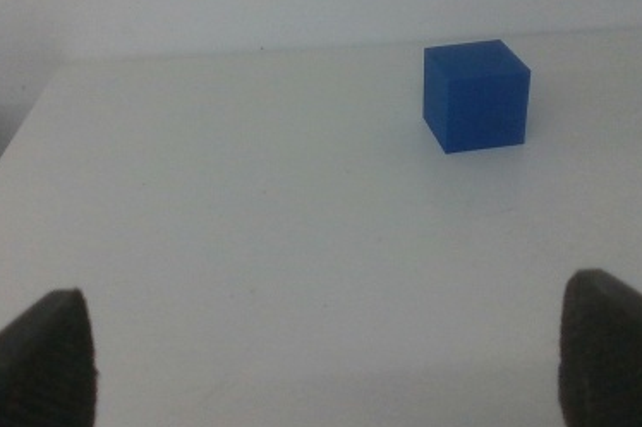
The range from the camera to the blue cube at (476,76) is 46 centimeters.
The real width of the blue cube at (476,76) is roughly 6 centimeters.
